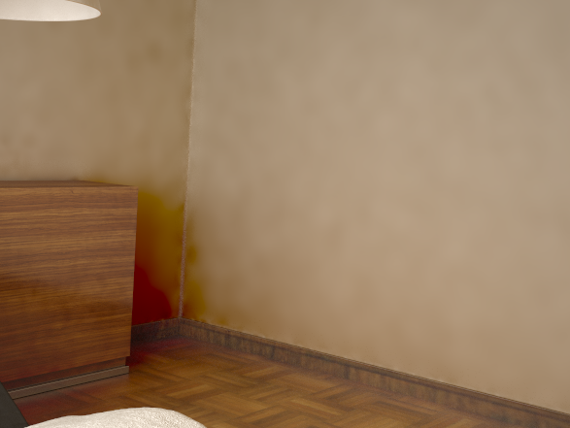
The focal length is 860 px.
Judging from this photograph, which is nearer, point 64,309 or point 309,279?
point 64,309

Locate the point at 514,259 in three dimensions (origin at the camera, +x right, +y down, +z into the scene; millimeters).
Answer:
(976, 190, 3779)

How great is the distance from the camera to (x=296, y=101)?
14.6ft

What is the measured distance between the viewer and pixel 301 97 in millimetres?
4427

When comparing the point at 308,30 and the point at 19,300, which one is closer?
the point at 19,300

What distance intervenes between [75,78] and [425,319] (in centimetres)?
207

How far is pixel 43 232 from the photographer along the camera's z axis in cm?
364

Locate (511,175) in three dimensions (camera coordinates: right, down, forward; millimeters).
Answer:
(969, -171, 3770)

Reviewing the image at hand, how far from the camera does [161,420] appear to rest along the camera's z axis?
6.40 ft

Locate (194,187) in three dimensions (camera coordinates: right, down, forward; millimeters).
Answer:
(-519, -151, 4908)

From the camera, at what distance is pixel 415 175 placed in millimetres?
4049

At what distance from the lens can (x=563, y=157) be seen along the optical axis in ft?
11.9

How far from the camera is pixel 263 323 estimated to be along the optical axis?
4.63 m

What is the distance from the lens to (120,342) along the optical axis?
13.3 ft

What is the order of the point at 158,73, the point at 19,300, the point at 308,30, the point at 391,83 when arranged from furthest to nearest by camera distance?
1. the point at 158,73
2. the point at 308,30
3. the point at 391,83
4. the point at 19,300

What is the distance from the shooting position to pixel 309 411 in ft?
12.3

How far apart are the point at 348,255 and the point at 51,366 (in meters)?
1.51

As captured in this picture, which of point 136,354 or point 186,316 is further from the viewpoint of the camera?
point 186,316

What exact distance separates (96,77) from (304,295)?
61.1 inches

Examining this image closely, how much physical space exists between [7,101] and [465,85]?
2111 millimetres

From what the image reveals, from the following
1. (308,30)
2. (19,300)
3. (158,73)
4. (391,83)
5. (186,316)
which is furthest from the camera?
(186,316)

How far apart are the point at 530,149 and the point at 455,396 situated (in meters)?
1.15

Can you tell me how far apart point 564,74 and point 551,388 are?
4.28 ft
